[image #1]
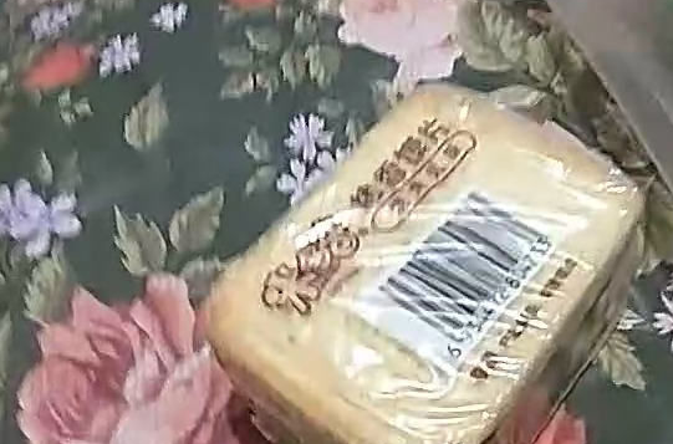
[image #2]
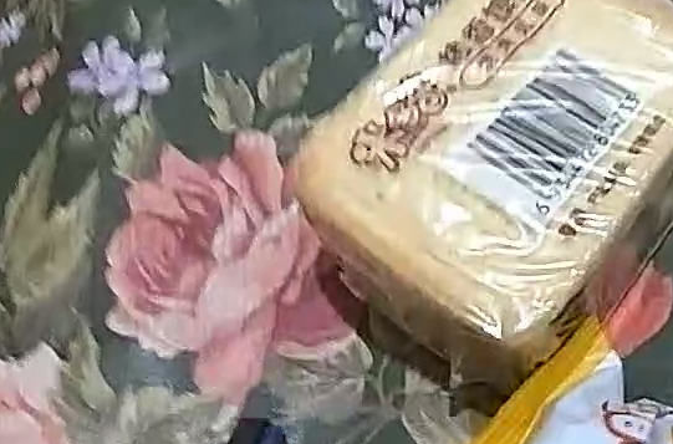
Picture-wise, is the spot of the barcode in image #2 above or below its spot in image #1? above
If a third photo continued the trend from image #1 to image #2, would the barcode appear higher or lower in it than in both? higher
